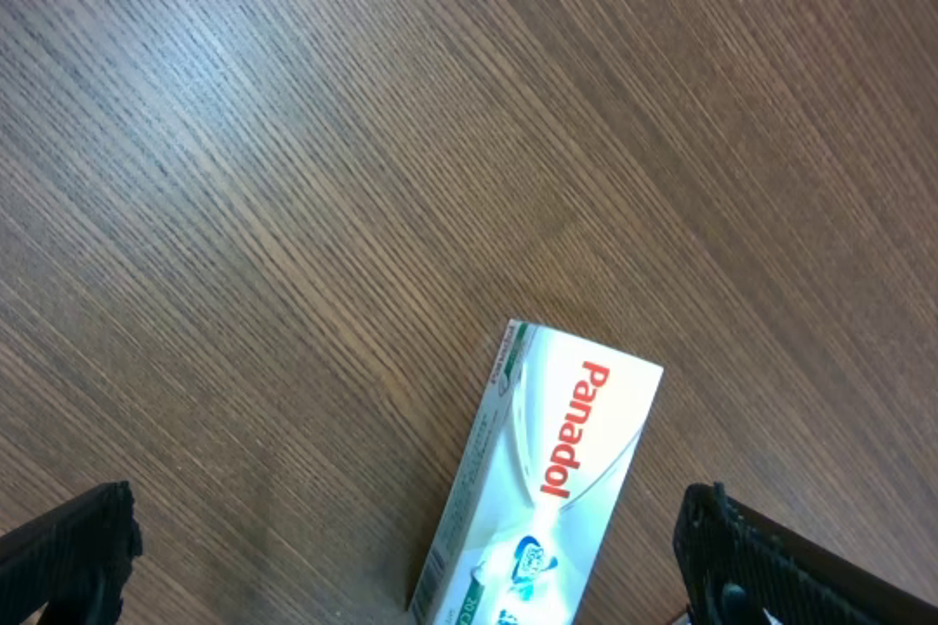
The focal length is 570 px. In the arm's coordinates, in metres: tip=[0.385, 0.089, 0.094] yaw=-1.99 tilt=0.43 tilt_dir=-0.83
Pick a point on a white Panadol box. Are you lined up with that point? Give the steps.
White Panadol box: pixel (565, 407)
Spot straight below the gripper: (352, 390)
Offset right in the picture ≈ 0.070 m
Offset up in the picture ≈ -0.003 m
Picture right, in the arm's axes = (cos(yaw), sin(yaw)) = (cos(-1.99), sin(-1.99)) = (-0.407, -0.913)
Picture up, in the arm's axes = (-sin(yaw), cos(yaw)) = (0.913, -0.407)
Move = offset right × picture right + offset up × picture up = 0.070 × (-0.407, -0.913) + (-0.003) × (0.913, -0.407) = (-0.031, -0.063) m
Goal = tip + move = (0.385, 0.089) + (-0.031, -0.063) = (0.354, 0.026) m
Length of the move = √((-0.031)² + (-0.063)²) = 0.070 m
Lined up (within 0.02 m)? 0.070 ≥ 0.02, so no
